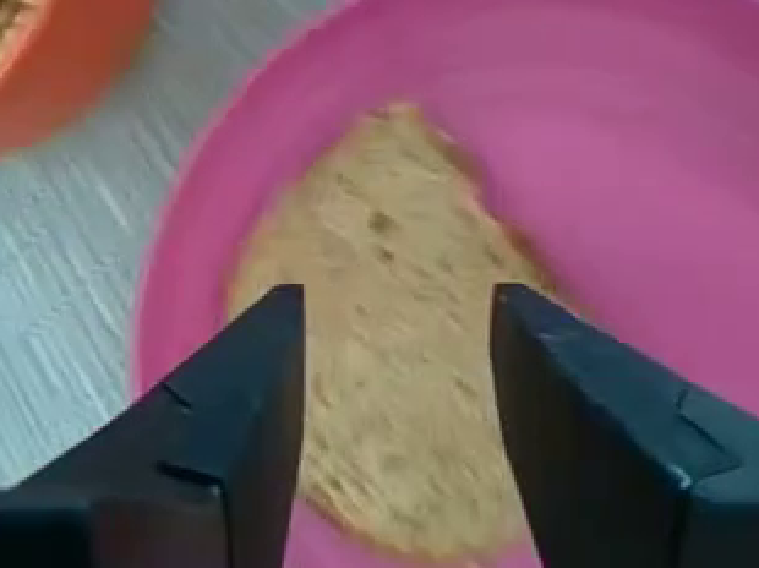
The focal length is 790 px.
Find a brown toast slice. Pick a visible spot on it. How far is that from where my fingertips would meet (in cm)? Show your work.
Where the fingertips would meet: at (418, 332), depth ≈ 10.9 cm
Brown toast slice: at (392, 324), depth ≈ 19.0 cm
Ahead = object depth - fingertip depth = 19.0 - 10.9 = 8.1 cm
Right of the fingertips ≈ 0.2 cm
Down from the fingertips ≈ 1.2 cm
Total distance = √(ahead² + right² + down²) = √(8.1² + 0.2² + 1.2²) = 8.2 cm
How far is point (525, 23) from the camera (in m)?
0.192
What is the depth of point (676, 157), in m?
0.183
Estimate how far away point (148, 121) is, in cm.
24.8
